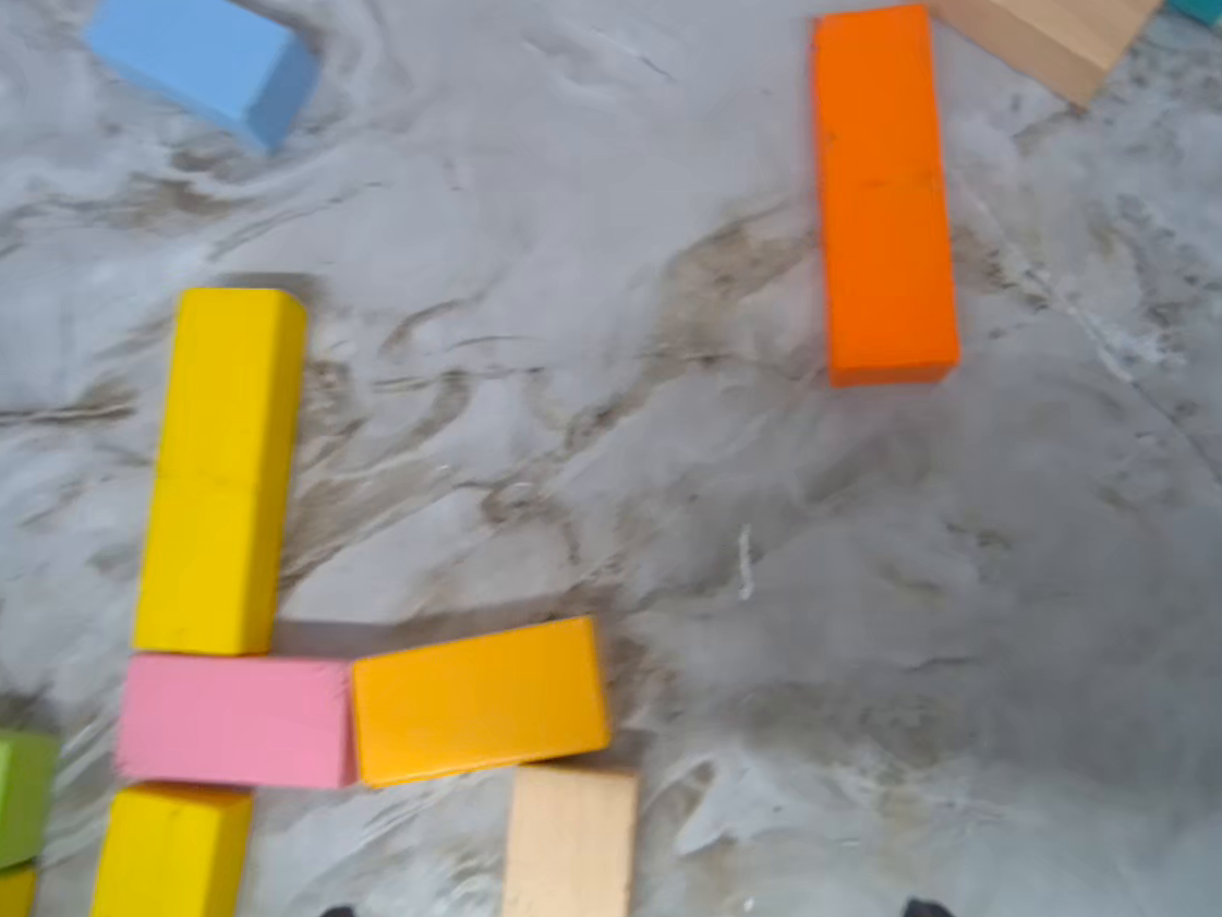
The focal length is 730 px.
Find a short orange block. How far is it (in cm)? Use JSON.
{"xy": [872, 52], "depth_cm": 18.5}
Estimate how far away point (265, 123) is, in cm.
21.0
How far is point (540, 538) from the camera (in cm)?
19.3
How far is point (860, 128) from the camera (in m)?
0.18
